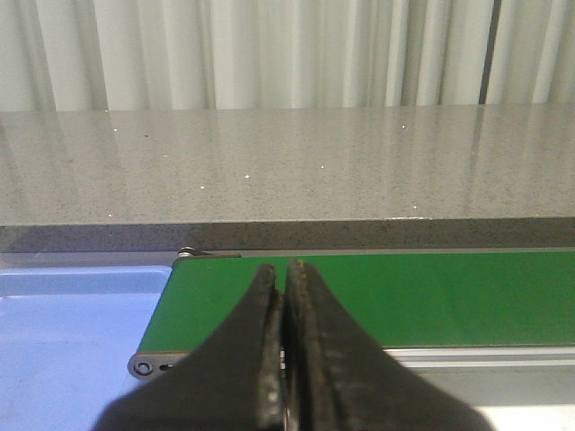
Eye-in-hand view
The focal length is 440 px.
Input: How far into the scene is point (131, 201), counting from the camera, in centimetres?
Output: 62 cm.
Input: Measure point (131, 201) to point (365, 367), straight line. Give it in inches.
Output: 23 in.
